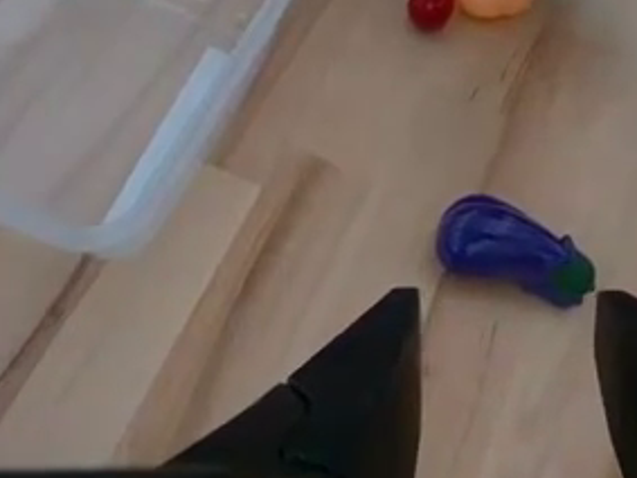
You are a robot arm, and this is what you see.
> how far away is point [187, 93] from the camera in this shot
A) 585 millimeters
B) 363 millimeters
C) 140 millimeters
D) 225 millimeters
B)
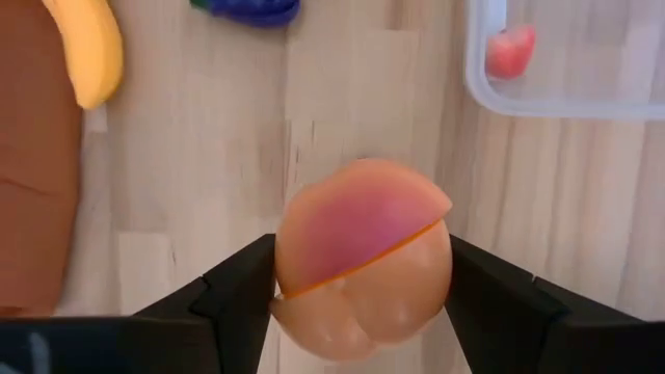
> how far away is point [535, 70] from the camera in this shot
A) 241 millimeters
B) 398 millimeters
A)
